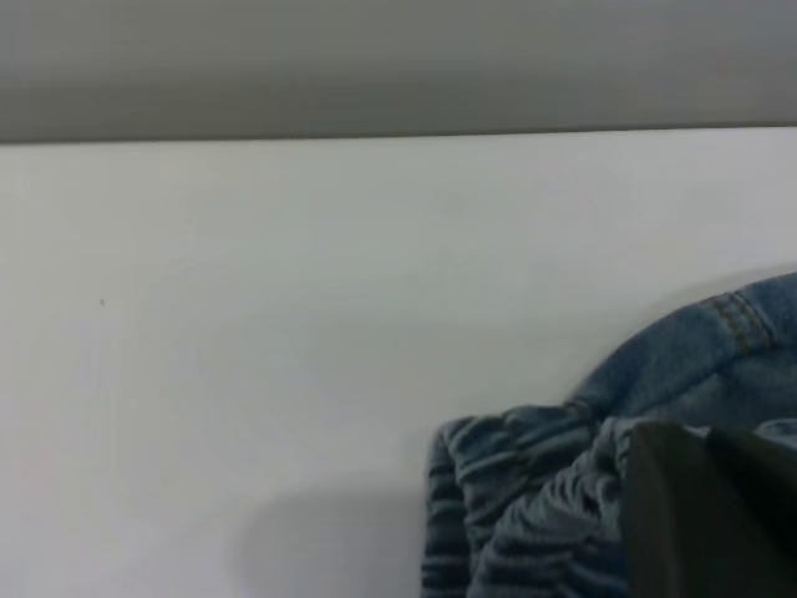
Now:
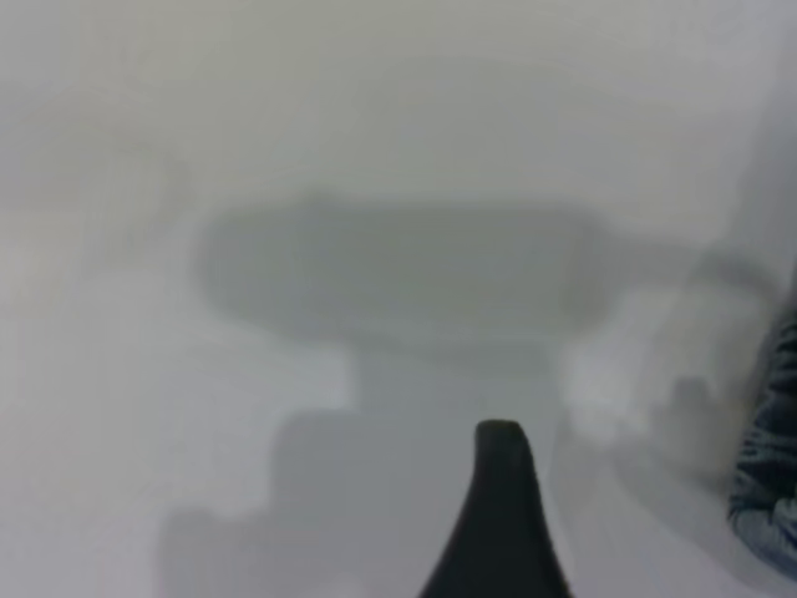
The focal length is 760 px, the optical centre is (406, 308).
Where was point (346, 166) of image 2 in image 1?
[30, 573]
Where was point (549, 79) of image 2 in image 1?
[194, 447]
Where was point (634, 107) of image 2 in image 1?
[269, 449]
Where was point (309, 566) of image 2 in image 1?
out of view
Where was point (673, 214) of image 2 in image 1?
[321, 530]
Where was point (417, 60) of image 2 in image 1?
[79, 465]
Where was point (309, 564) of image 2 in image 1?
out of view
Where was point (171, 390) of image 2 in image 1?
out of view
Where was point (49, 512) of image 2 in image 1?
out of view
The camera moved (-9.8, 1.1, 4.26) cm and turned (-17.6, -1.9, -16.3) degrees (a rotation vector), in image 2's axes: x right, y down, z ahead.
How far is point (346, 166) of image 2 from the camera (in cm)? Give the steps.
In image 1: (30, 573)
Lens distortion: small
Without the rotation = (30, 573) rotated by (17.6, 1.9, 16.3) degrees = (49, 226)
Disparity in x = 49 − 346 = -297 px
Pixels from centre = 49 − 406 = -357 px
Depth = (focal length × move right − pixels from centre × move ahead) ÷ disparity = (760 × (-9.8) − (-357) × 4.26) ÷ (-297) = (-7448 − (-1520.82)) ÷ (-297) = -5927.18 ÷ (-297) = 20.0 cm
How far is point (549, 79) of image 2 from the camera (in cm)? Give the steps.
In image 1: (194, 447)
Lens distortion: small
Without the rotation = (194, 447) rotated by (17.6, 1.9, 16.3) degrees = (223, 153)
Disparity in x = 223 − 549 = -326 px
Pixels from centre = 223 − 406 = -183 px
Depth = (focal length × move right − pixels from centre × move ahead) ÷ disparity = (760 × (-9.8) − (-183) × 4.26) ÷ (-326) = (-7448 − (-779.58)) ÷ (-326) = -6668.42 ÷ (-326) = 20.5 cm
